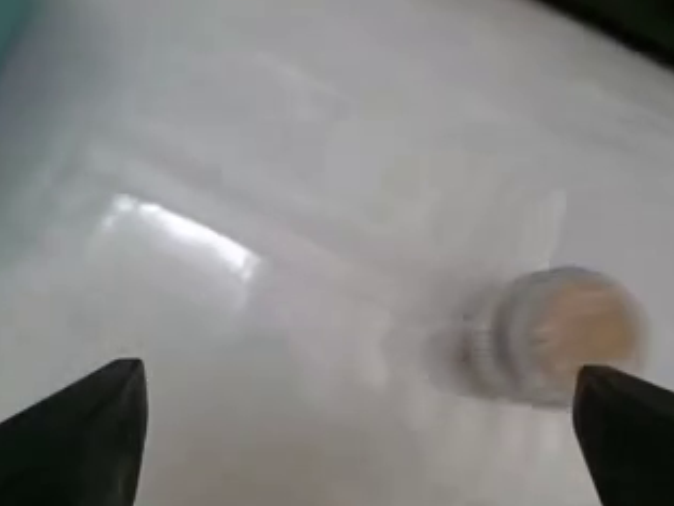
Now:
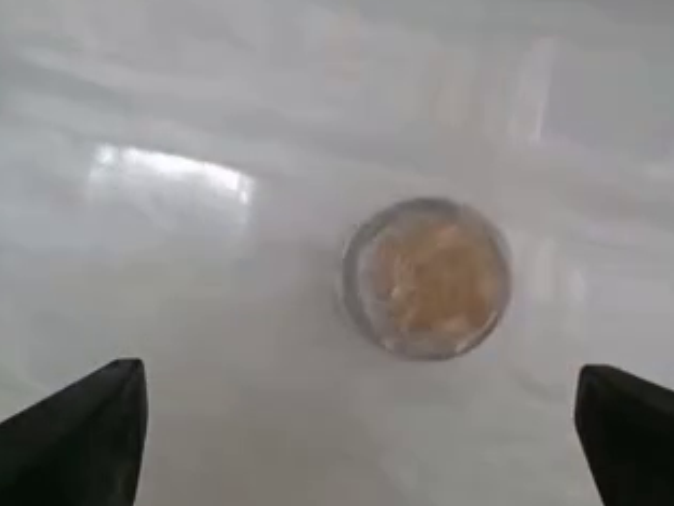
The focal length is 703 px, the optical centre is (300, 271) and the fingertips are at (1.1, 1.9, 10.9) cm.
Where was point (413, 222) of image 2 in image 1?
[573, 280]
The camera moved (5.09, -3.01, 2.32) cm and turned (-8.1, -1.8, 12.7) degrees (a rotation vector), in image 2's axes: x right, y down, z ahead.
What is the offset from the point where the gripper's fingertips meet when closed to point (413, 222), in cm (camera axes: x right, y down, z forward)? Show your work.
Same point in image 1: (573, 280)
Lens distortion: small
With the camera's turn undone = (573, 280) rotated by (8.1, 1.8, -12.7) degrees = (587, 116)
Shift in x = 587 - 413 = 174 px
Pixels from centre = 587 - 300 = 287 px
Depth = (focal length * move right - pixels from centre * move ahead) / shift = (703 * 5.09 - 287 * 2.32) / 174 = (3578.27 - 665.84) / 174 = 2912.43 / 174 = 16.7 cm
Right of the camera = (x - centre x) * depth / focal length = (413 - 300) * 16.7 / 703 = 2.7 cm
Down from the camera = (y - centre y) * depth / focal length = (222 - 271) * 16.7 / 703 = -1.2 cm
Offset = (right, down, depth) - fingertips = (2.7, -1.2, 16.7) - (1.1, 1.9, 10.9) = (1.6, -3.1, 5.8) cm
Between the fingers? no
